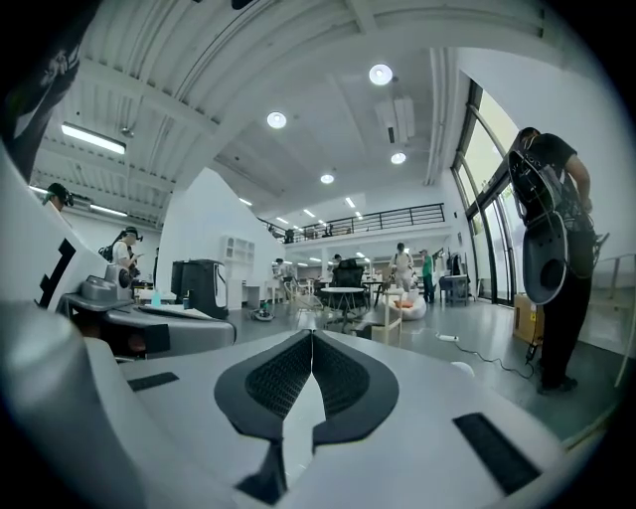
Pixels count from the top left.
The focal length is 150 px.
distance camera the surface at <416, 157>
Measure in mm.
roughly 3922 mm
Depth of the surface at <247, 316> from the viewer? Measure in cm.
roughly 285.3 cm
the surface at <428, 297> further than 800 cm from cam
no
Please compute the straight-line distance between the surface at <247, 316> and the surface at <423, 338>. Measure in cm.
roughly 307.0 cm
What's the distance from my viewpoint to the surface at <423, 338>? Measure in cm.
roughly 153.6 cm
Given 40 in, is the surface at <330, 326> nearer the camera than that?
no
